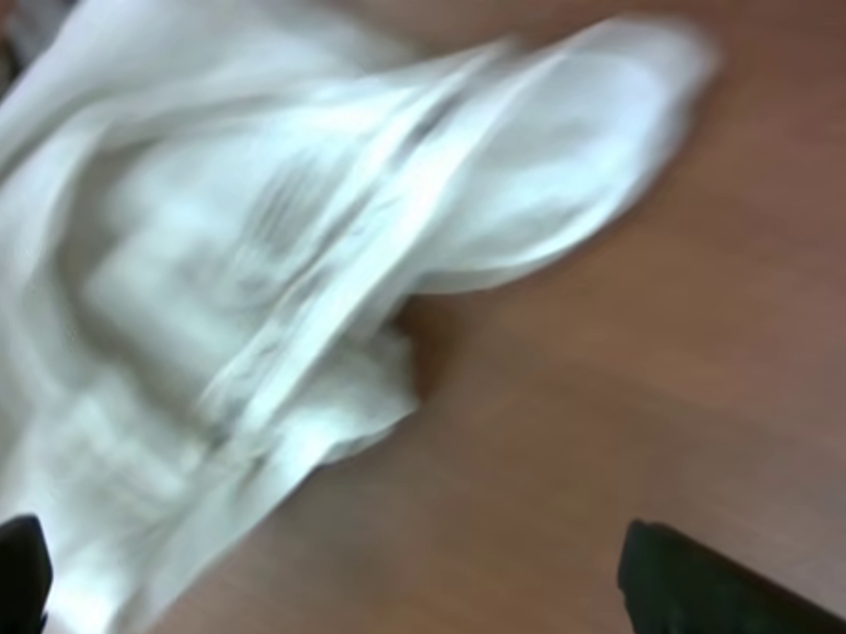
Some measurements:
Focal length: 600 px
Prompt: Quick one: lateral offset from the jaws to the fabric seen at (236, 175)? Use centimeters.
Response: About 4.0 centimeters to the left.

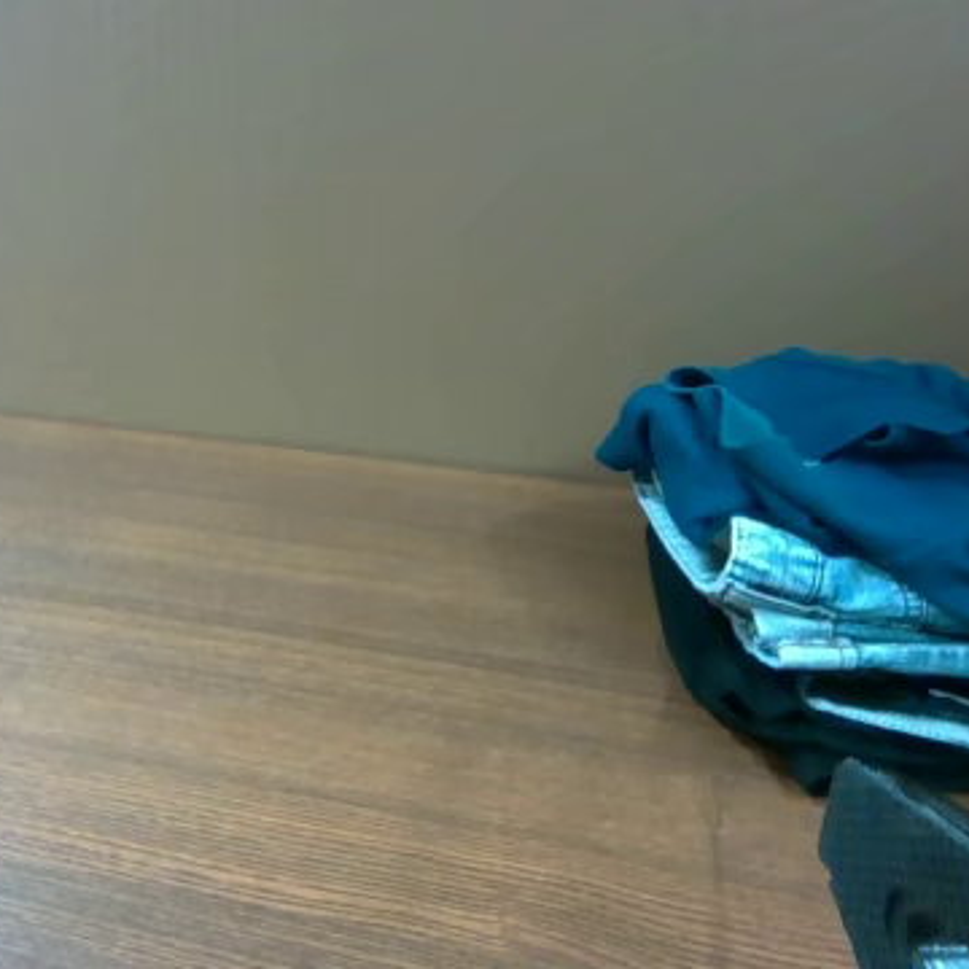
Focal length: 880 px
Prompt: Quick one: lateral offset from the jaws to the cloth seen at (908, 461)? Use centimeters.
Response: About 23.2 centimeters to the right.

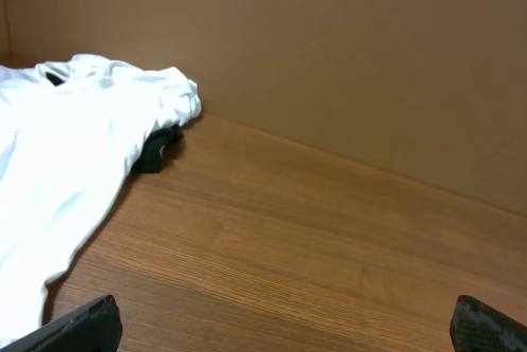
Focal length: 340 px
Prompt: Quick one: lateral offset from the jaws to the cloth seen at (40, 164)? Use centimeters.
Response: About 25.1 centimeters to the left.

